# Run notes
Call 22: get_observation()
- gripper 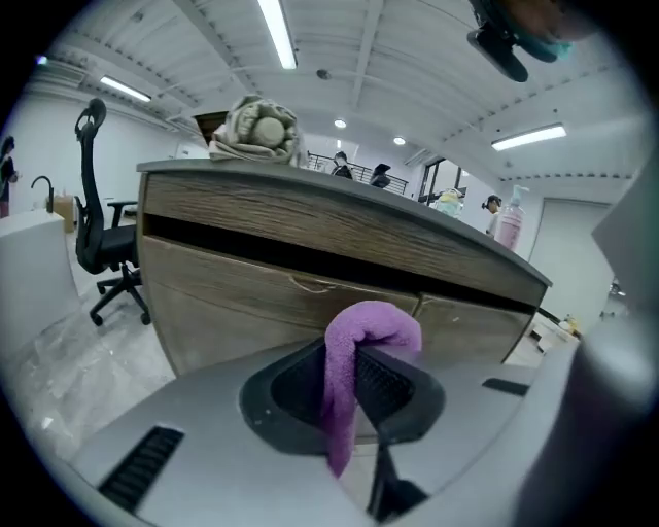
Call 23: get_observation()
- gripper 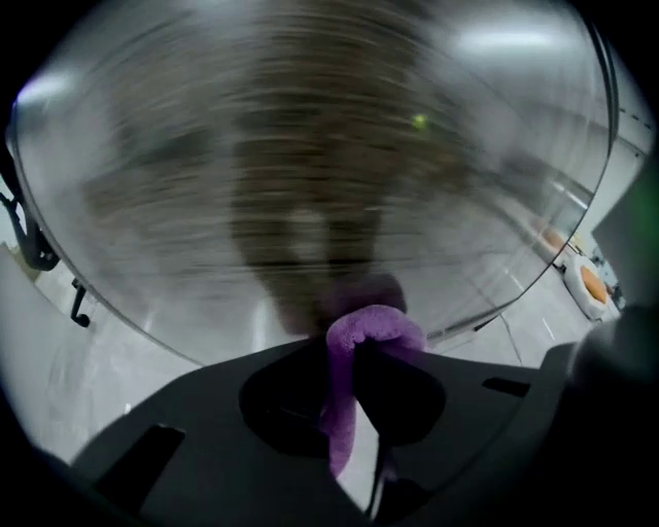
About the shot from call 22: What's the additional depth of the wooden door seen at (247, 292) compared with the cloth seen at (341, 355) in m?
0.065 meters

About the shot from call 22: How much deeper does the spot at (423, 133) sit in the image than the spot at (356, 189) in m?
2.023 meters

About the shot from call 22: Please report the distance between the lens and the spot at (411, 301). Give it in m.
0.163 meters

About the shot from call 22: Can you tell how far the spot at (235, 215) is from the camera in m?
0.128 meters

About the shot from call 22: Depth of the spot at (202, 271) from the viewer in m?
0.145 meters

